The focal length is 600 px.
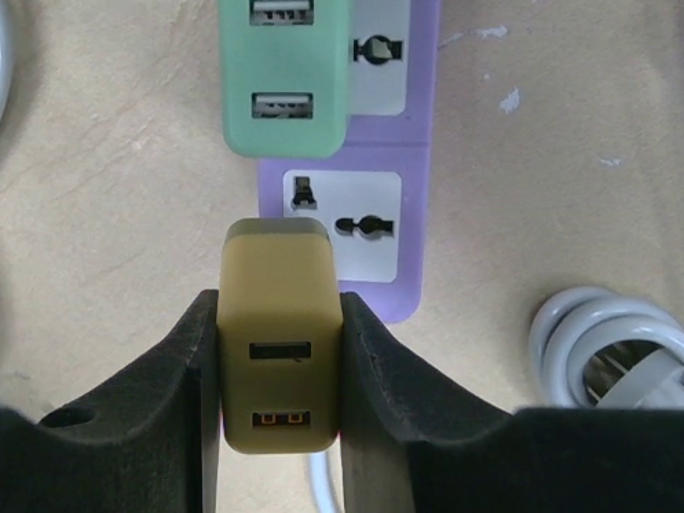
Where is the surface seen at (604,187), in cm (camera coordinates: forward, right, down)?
(19.8, 8.3, -2.2)

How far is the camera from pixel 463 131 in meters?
0.194

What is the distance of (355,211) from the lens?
17.3cm

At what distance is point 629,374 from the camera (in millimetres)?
186

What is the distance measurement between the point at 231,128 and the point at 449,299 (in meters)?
0.119

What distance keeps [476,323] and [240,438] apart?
4.58 inches

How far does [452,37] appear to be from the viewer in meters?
0.184

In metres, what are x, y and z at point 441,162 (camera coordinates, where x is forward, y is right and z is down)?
(0.198, 0.032, -0.031)

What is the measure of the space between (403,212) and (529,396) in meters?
0.099

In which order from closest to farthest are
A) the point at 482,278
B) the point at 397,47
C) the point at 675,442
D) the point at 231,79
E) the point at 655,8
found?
the point at 675,442 → the point at 231,79 → the point at 397,47 → the point at 655,8 → the point at 482,278

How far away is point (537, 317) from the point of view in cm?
20.6

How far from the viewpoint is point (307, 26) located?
0.371 feet

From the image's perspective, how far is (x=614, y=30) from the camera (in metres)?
0.181

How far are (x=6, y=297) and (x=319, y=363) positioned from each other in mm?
167

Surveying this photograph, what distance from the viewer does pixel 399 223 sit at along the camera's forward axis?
174 mm

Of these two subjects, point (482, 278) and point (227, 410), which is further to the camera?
point (482, 278)

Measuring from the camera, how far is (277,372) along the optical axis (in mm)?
120

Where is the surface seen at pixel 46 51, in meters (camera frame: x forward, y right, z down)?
(0.191, -0.100, -0.069)

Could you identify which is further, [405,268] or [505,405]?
[505,405]

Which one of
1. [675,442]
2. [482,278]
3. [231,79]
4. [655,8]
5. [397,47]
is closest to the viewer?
[675,442]

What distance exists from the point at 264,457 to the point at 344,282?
0.104m

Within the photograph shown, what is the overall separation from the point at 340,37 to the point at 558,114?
10.1 cm

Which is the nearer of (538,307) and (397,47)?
(397,47)
